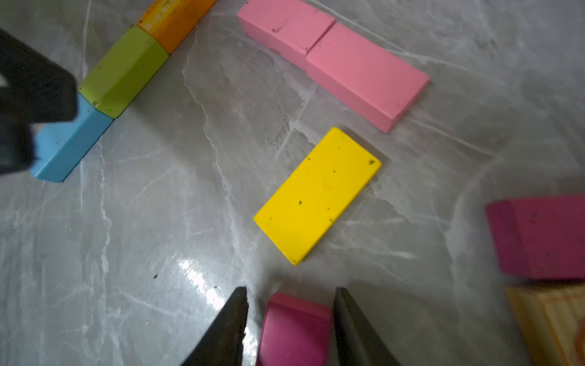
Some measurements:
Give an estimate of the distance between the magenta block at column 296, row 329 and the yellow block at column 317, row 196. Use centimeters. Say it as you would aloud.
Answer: Five centimetres.
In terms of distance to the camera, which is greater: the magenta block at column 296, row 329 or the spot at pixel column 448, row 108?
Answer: The spot at pixel column 448, row 108.
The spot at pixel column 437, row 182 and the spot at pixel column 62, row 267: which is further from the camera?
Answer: The spot at pixel column 62, row 267.
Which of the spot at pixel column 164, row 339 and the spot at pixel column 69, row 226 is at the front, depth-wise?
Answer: The spot at pixel column 164, row 339.
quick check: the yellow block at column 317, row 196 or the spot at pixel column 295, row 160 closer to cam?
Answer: The yellow block at column 317, row 196.
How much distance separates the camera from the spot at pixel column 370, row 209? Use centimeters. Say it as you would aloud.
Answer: Eleven centimetres.
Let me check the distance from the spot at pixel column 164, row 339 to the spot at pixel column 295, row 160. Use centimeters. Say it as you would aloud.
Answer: Twelve centimetres.
